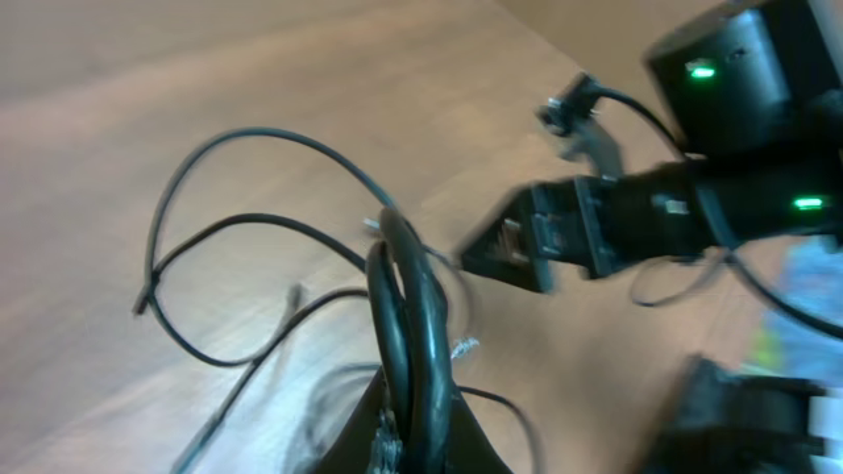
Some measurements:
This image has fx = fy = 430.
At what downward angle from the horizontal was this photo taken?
53°

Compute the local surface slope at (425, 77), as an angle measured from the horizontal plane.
0°

